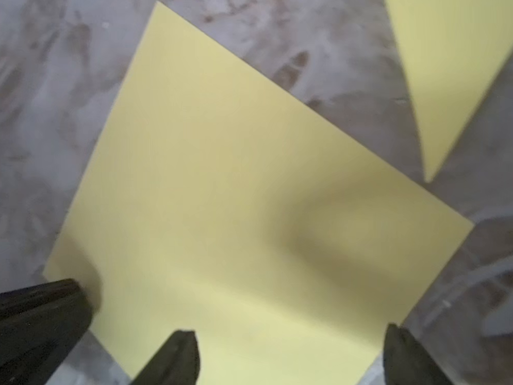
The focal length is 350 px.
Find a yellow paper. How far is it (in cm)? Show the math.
Pixel: (245, 229)
Edge pixels: (88, 165), (369, 363)
Size in pixels = sqrt((369 - 88)^2 + (363 - 165)^2) = 344 px
Real size: about 14.5 cm
Depth = focal length * real size / size in pixels = 350 * 14.5 / 344 = 14.8 cm
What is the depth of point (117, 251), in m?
0.16
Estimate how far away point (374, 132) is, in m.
0.12
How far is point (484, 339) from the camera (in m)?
0.11
